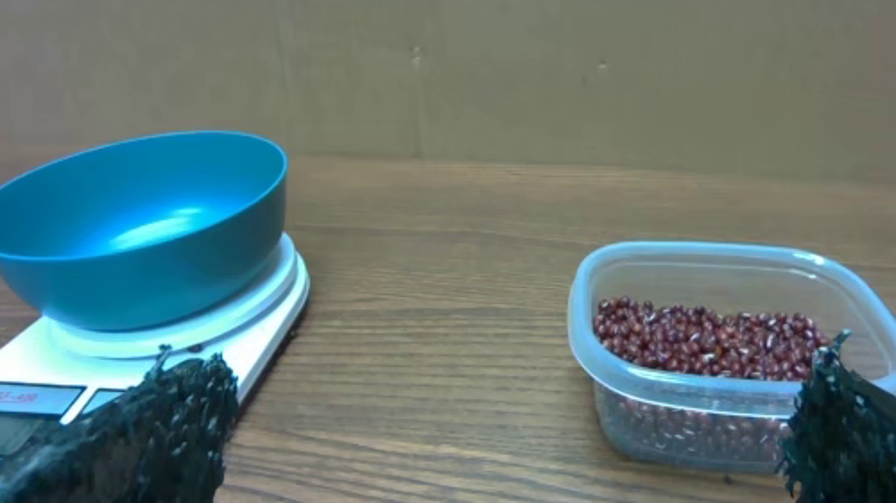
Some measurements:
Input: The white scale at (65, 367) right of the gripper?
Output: No
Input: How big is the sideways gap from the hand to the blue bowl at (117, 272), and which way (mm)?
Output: 203mm left
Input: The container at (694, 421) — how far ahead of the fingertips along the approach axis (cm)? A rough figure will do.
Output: About 12cm
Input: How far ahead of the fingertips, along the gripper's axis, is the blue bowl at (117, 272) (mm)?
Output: About 170mm
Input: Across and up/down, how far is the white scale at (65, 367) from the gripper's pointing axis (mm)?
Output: 254mm left, then 158mm down
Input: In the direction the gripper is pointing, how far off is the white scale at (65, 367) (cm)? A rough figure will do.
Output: About 17cm
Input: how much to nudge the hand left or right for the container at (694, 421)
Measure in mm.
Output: 77mm right
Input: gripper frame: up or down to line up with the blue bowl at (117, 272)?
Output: Down
